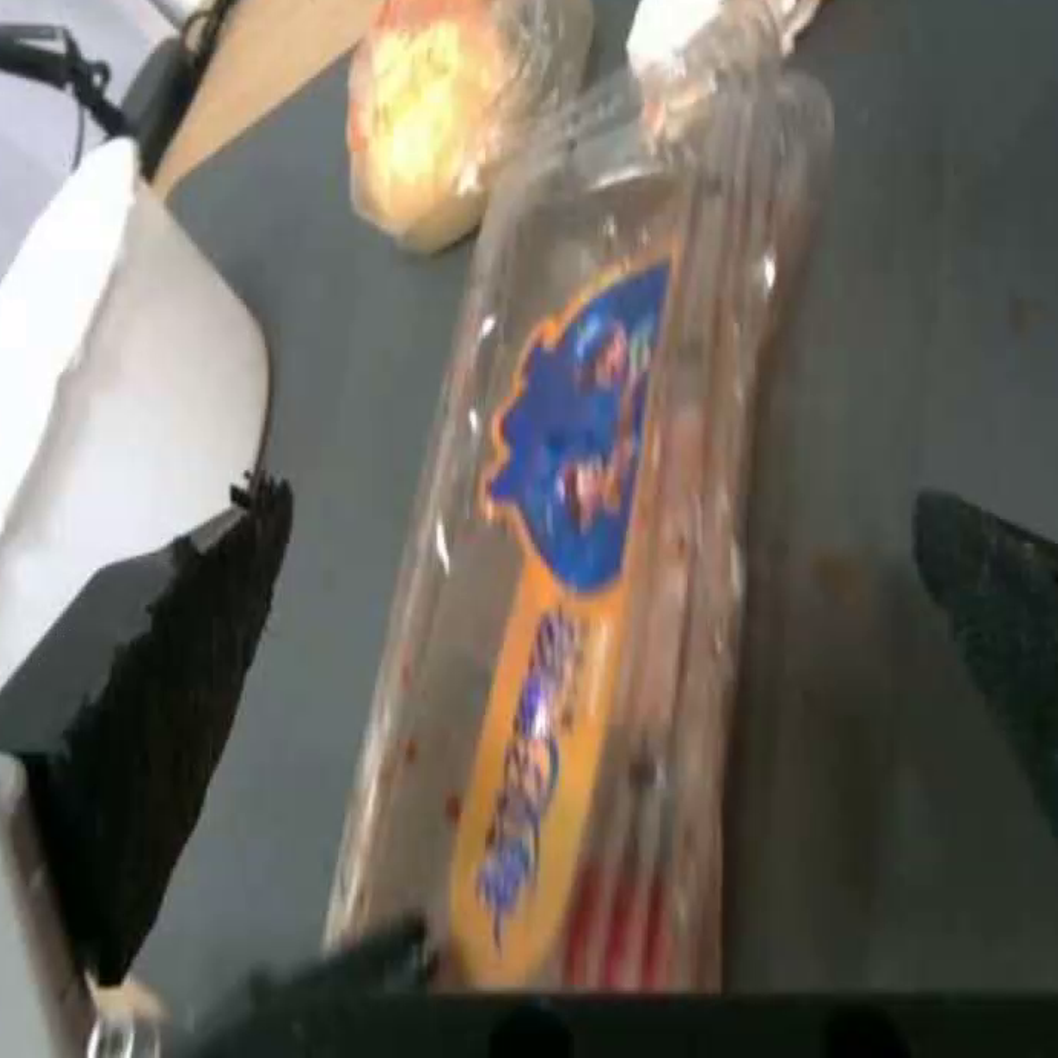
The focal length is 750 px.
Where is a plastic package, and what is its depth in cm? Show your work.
Pixel: (476, 45)
Edge pixels: (377, 18), (527, 131)
Size in pixels = √((527 − 377)² + (131 − 18)²) = 188 px
Real size ≈ 7.0 cm
Depth = focal length × real size / size in pixels = 750 × 7.0 / 188 = 27.9 cm
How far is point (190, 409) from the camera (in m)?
0.315
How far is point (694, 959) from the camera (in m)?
0.135
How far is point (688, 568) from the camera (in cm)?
15.8
